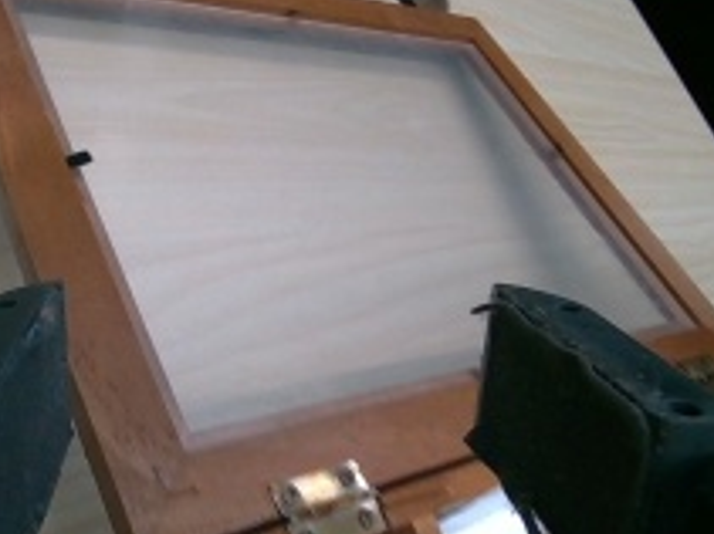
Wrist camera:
<question>How much farther from the viewer is the spot at (x=414, y=25) than the brown wooden lid at (x=313, y=201)? A rough figure will do.</question>
<answer>70 millimeters.</answer>
<question>Where along the depth axis is the spot at (x=580, y=468), counting from the camera? A rough figure will do.</question>
<answer>81 millimeters.</answer>
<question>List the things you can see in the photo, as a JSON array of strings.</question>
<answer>["brown wooden frame", "clear panel", "metal hinge", "pale wood-grain surface", "dark gripper fingers"]</answer>
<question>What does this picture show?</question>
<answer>A wooden frame with a clear panel and a metal hinge lies open on a pale wood-grain surface, with dark gripper fingers in the foreground.</answer>
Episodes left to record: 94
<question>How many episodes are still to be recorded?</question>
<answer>There are 94 episodes left to record.</answer>
